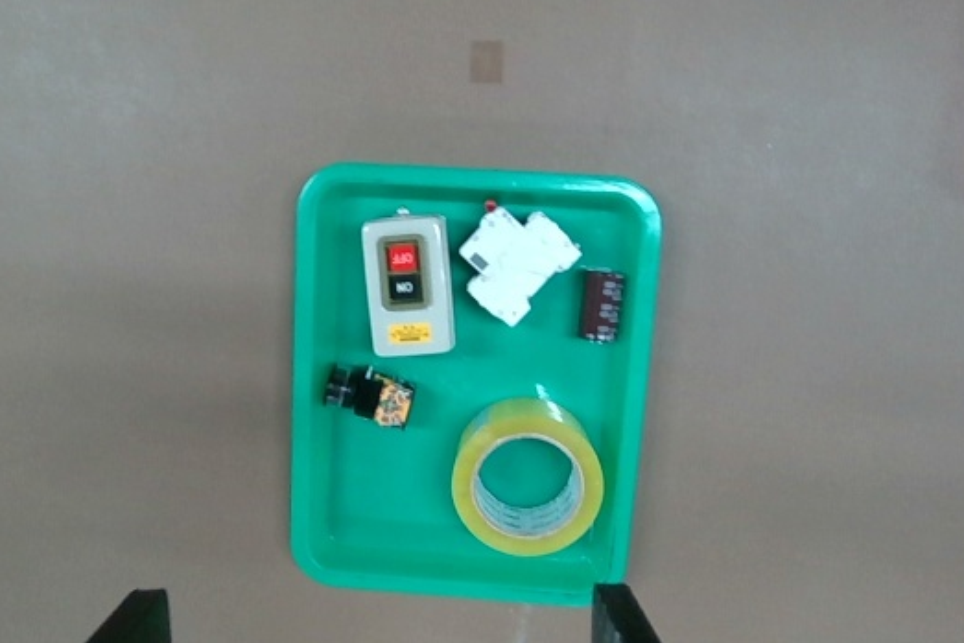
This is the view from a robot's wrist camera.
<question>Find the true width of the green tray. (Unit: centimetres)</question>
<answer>26.5</answer>
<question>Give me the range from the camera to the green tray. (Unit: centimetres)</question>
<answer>56.8</answer>
